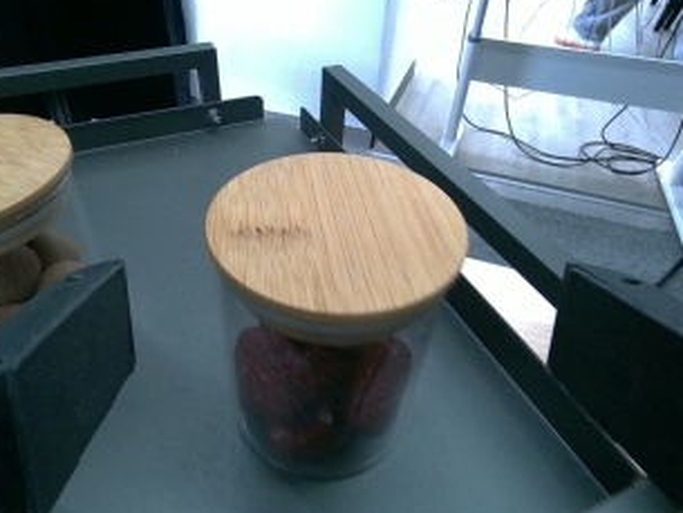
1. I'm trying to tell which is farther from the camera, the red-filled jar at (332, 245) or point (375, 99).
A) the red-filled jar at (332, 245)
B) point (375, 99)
B)
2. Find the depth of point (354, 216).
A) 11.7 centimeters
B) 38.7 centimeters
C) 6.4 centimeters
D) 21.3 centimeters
A)
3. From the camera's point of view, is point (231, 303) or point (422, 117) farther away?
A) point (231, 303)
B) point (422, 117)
B)
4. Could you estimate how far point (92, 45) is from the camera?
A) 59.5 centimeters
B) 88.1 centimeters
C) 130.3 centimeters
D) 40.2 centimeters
C)
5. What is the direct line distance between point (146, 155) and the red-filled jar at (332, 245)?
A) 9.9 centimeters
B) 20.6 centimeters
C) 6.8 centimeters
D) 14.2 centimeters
B)
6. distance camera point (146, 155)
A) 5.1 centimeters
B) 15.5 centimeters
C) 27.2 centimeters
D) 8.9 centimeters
C)
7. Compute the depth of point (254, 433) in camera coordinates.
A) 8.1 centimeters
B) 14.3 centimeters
B)
